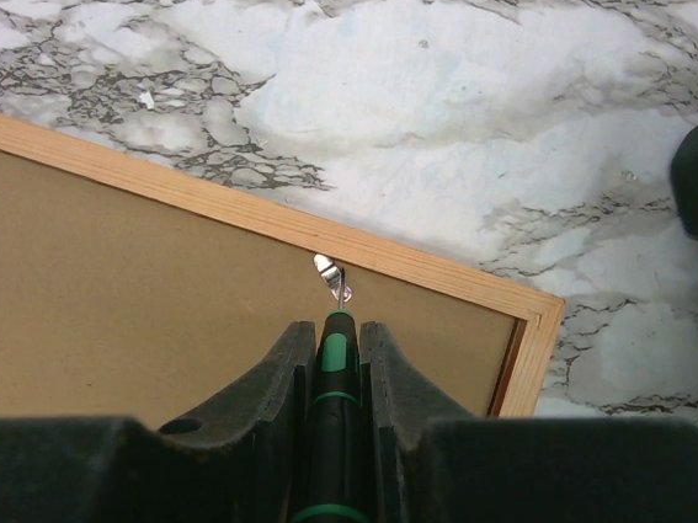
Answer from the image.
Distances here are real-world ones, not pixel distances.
<question>Could you work out the distance between the point at (390, 129) and the point at (107, 169)?</question>
<answer>12.3 centimeters</answer>
<question>Where along the depth axis is the point at (565, 368), counting from the camera?</question>
<answer>21.7 centimeters</answer>
<question>Tell me the distance from the viewpoint to the point at (240, 124).</question>
<answer>22.2 centimeters</answer>
<question>What depth does the camera see the point at (266, 484) at?</question>
<answer>6.1 centimeters</answer>
